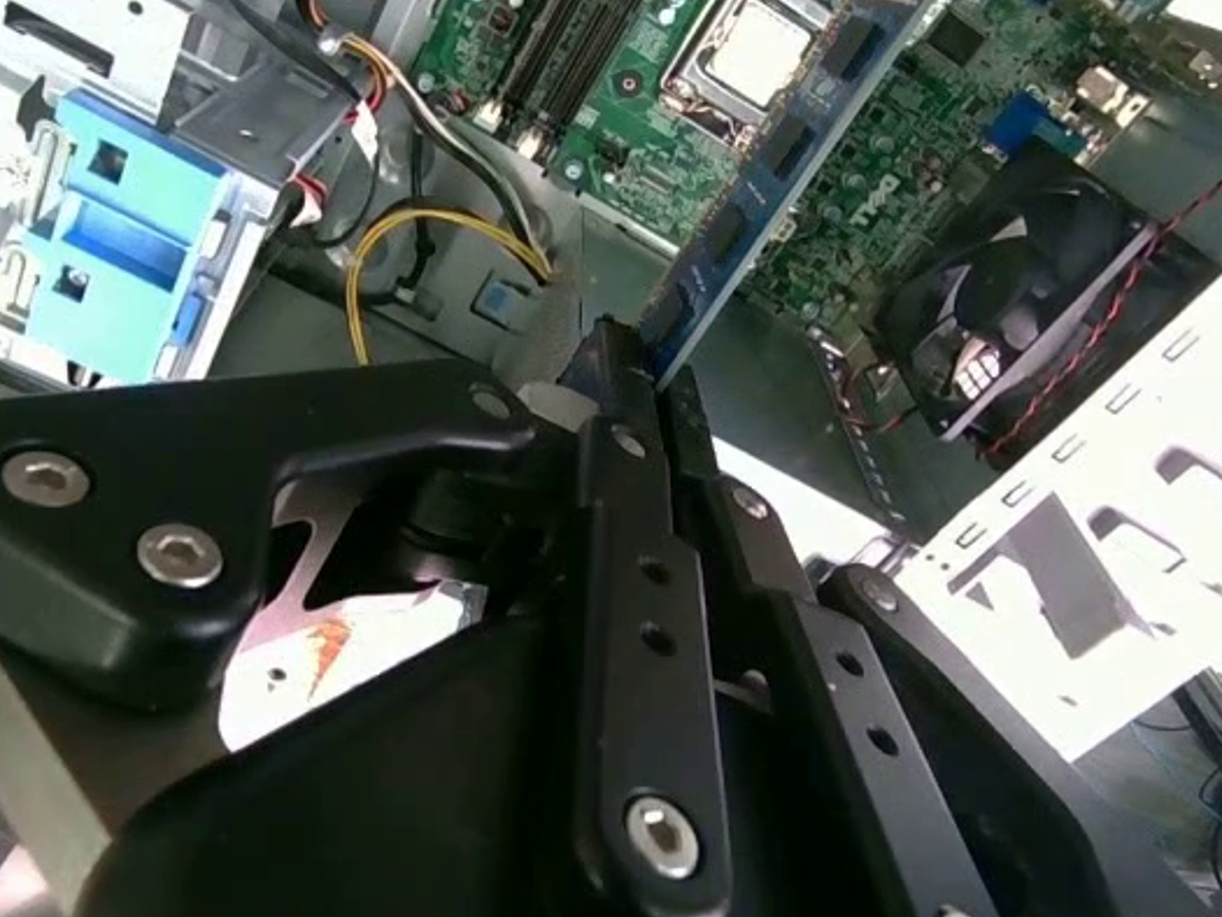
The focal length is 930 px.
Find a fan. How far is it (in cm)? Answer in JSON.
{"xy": [1043, 287], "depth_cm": 30.4}
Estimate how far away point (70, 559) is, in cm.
6.9
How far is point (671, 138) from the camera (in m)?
0.397
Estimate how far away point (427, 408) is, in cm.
11.0
